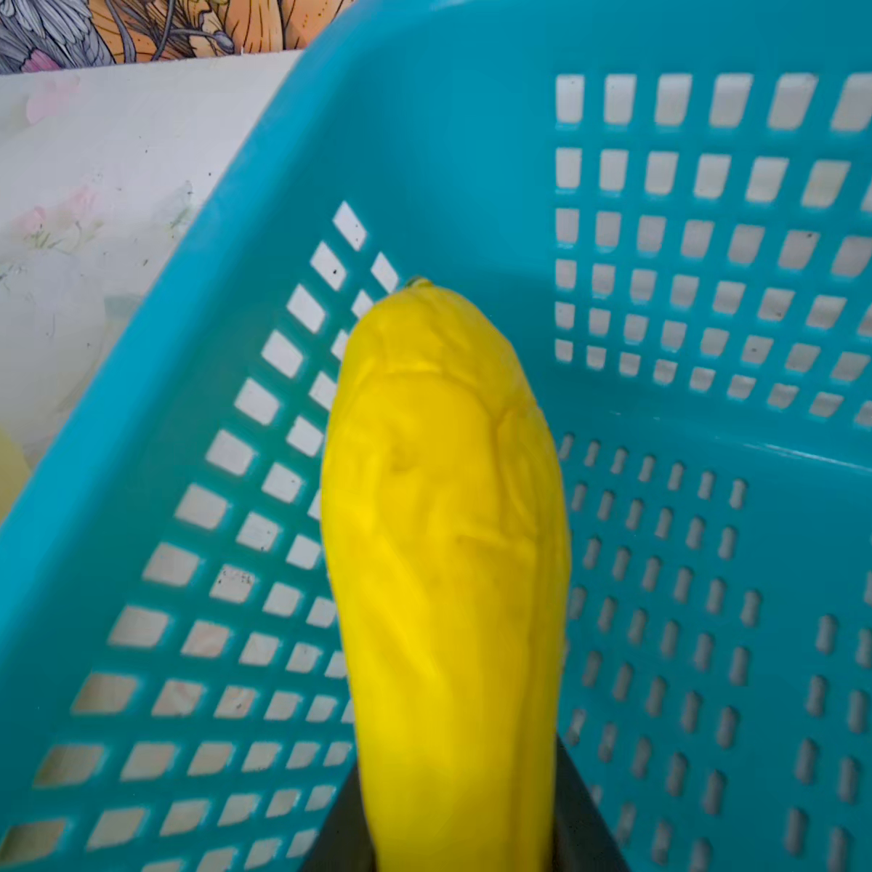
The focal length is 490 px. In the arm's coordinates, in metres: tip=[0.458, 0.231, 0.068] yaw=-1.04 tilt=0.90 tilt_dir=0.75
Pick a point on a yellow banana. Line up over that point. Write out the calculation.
Yellow banana: pixel (442, 528)
Going straight down, the gripper lands at: (456, 741)
Gap right in the picture ≈ 0.009 m (measured parallel to the ground, though from here the point appears left of the landing spot)
Gap up in the picture ≈ 0.029 m
Picture right, in the arm's axes = (cos(yaw), sin(yaw)) = (cos(-1.04), sin(-1.04)) = (0.506, -0.862)
Picture up, in the arm's axes = (-sin(yaw), cos(yaw)) = (0.862, 0.506)
Move = gap right × picture right + gap up × picture up = 0.009 × (0.506, -0.862) + 0.029 × (0.862, 0.506) = (0.030, 0.007) m
Goal = tip + move = (0.458, 0.231) + (0.030, 0.007) = (0.488, 0.238) m
Distance to move = √(0.030² + 0.007²) = 0.031 m
Lined up before the move (within 0.02 m)? 0.031 ≥ 0.02, so no
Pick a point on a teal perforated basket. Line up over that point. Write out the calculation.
Teal perforated basket: pixel (458, 114)
Going straight down, the gripper lands at: (456, 741)
Gap right in the picture ≈ 0.010 m
Gap up in the picture ≈ 0.119 m
Picture right, in the arm's axes = (cos(yaw), sin(yaw)) = (cos(-1.04), sin(-1.04)) = (0.506, -0.862)
Picture up, in the arm's axes = (-sin(yaw), cos(yaw)) = (0.862, 0.506)
Move = gap right × picture right + gap up × picture up = 0.010 × (0.506, -0.862) + 0.119 × (0.862, 0.506) = (0.108, 0.052) m
Goal = tip + move = (0.458, 0.231) + (0.108, 0.052) = (0.566, 0.283) m
Distance to move = √(0.108² + 0.052²) = 0.120 m
Lined up before the move (within 0.02 m)? 0.120 ≥ 0.02, so no
